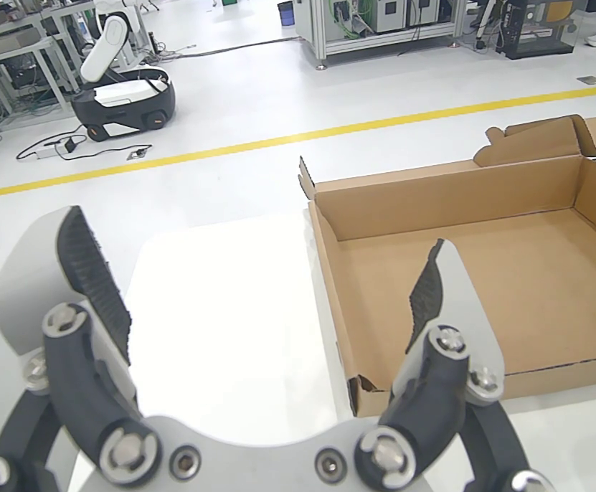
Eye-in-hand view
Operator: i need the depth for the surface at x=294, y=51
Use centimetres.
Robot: It's about 336 centimetres away.
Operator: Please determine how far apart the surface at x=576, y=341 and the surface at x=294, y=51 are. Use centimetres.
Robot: That's roughly 368 centimetres.
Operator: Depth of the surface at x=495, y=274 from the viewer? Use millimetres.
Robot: Looks like 374 millimetres.
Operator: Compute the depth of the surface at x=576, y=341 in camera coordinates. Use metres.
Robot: 0.31 metres from the camera.
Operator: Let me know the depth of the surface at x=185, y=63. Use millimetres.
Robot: Looks like 3514 millimetres.
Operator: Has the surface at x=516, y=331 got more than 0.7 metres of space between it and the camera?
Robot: Nope.
